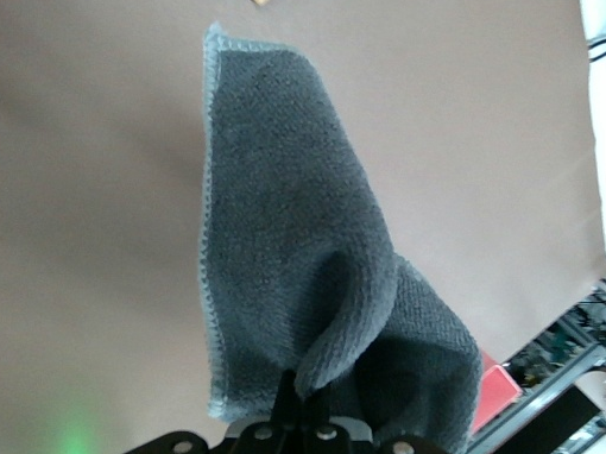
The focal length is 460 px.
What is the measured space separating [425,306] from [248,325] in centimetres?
5.9

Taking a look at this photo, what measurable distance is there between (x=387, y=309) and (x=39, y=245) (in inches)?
17.02

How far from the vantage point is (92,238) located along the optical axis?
48.2 centimetres

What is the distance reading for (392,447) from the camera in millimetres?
109

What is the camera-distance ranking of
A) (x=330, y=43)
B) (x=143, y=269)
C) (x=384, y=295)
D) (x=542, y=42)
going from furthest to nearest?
(x=542, y=42)
(x=143, y=269)
(x=330, y=43)
(x=384, y=295)

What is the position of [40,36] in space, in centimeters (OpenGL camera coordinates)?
(-20.2, 14.8, -37.4)

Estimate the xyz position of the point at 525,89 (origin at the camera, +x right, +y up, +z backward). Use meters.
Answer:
(0.308, 0.190, -0.620)

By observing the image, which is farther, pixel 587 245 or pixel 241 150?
pixel 587 245

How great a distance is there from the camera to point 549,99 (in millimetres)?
651

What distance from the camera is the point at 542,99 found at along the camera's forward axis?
0.64m

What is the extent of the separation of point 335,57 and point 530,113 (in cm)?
34.2

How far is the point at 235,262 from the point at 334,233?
0.04 meters

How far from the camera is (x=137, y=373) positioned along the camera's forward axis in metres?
0.61

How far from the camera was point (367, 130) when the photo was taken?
0.55m

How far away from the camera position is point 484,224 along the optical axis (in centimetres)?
75.3

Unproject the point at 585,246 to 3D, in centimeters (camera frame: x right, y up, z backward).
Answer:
(61.0, -4.2, -94.8)

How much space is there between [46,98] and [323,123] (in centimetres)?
33.4

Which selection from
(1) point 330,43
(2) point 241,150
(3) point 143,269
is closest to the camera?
(2) point 241,150

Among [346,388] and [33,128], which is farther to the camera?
[33,128]

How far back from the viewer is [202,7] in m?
0.41

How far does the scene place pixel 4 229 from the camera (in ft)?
1.45

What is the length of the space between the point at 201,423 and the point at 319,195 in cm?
68.6

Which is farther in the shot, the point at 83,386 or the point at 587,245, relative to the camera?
the point at 587,245
